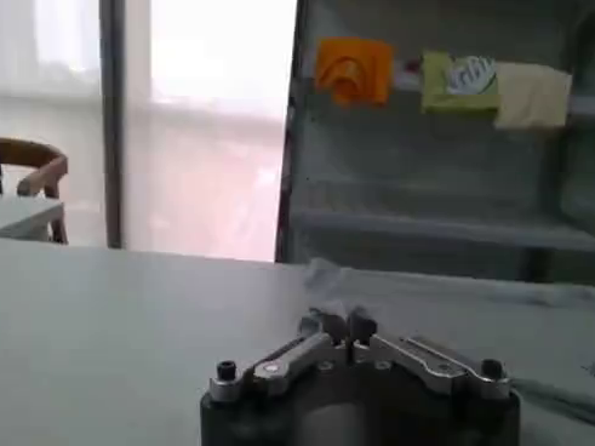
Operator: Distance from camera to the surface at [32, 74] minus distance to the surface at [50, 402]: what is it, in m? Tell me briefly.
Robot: Depth-wise, the surface at [32, 74] exceeds the surface at [50, 402] by 1.32 m.
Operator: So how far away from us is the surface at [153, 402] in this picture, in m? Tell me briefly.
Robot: The z-distance from the camera to the surface at [153, 402] is 0.26 m.
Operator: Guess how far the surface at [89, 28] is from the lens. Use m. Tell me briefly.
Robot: The camera sees the surface at [89, 28] at a depth of 1.53 m.
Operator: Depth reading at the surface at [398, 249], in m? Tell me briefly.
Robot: The range from the camera to the surface at [398, 249] is 1.43 m.
